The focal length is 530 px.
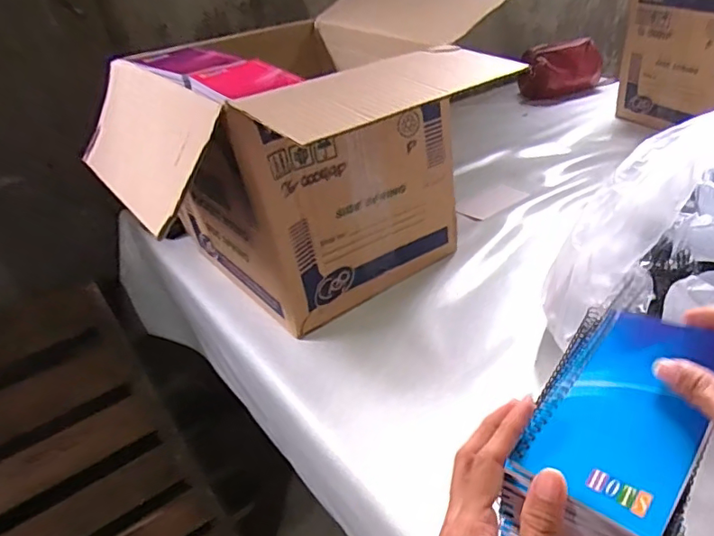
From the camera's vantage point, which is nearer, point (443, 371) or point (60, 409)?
point (443, 371)

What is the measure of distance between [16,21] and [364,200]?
66.3cm

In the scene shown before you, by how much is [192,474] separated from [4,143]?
694mm

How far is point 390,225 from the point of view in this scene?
0.681 meters

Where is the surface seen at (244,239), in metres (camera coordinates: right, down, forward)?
(-0.126, -0.033, 0.666)

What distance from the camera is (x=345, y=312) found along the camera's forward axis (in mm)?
683

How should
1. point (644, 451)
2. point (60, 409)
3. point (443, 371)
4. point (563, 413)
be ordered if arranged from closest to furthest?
1. point (644, 451)
2. point (563, 413)
3. point (443, 371)
4. point (60, 409)

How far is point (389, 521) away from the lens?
1.618ft

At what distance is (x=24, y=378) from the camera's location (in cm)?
104.1

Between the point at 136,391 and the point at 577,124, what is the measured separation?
1053mm

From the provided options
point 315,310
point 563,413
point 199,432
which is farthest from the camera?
point 199,432

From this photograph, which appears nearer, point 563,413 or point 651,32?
point 563,413

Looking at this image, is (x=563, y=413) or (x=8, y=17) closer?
(x=563, y=413)

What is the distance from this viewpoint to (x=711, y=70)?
0.865 metres

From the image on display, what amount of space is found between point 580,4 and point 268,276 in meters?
1.375

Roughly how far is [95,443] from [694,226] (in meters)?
1.080

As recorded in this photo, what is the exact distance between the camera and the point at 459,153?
3.324ft

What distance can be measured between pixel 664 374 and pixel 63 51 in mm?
1053

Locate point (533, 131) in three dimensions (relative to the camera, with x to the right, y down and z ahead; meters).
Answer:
(0.386, -0.297, 1.100)

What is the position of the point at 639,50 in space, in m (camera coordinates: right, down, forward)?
(0.580, -0.448, 1.000)

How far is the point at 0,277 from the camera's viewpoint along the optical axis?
42.22 inches

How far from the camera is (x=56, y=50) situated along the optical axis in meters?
0.986

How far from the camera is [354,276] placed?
2.272 feet
